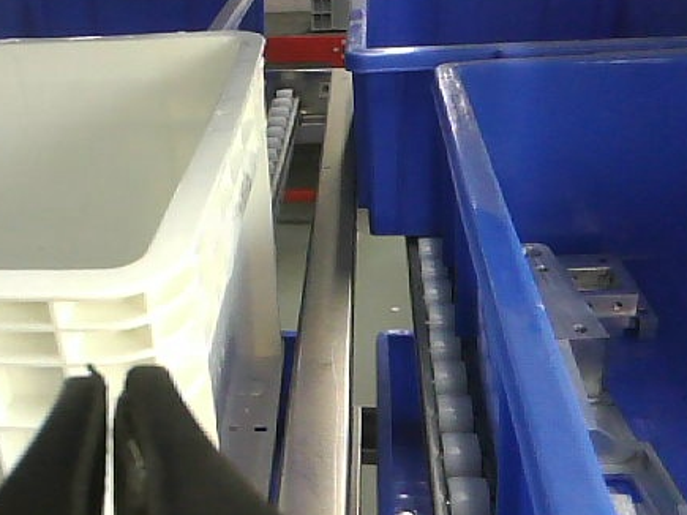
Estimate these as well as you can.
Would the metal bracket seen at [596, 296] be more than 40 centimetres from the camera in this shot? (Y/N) Y
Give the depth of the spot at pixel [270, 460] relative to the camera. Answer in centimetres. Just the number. 44.1
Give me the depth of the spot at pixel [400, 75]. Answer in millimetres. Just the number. 596
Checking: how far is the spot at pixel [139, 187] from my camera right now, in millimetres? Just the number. 521
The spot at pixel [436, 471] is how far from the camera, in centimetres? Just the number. 42.4
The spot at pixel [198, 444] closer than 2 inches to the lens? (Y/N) N
